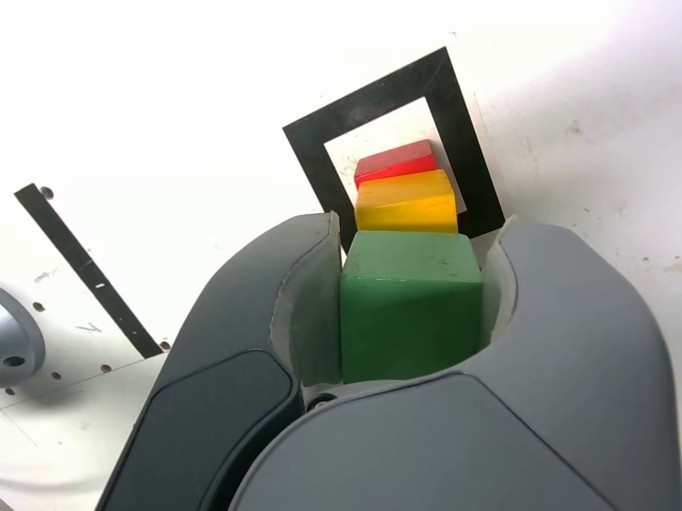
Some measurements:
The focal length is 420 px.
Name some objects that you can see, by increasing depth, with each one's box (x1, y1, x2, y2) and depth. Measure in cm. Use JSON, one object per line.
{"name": "yellow block", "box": [355, 169, 457, 232], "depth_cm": 16.7}
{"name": "red block", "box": [355, 139, 439, 187], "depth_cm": 19.9}

